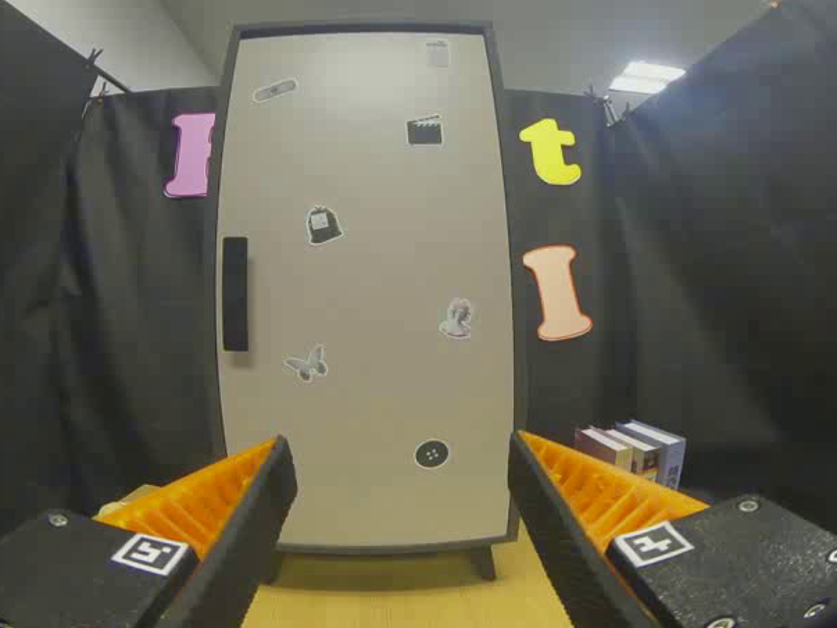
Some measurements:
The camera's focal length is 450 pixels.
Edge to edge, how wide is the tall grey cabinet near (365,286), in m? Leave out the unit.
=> 0.325
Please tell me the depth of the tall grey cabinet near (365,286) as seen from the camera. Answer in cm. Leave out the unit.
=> 49.4
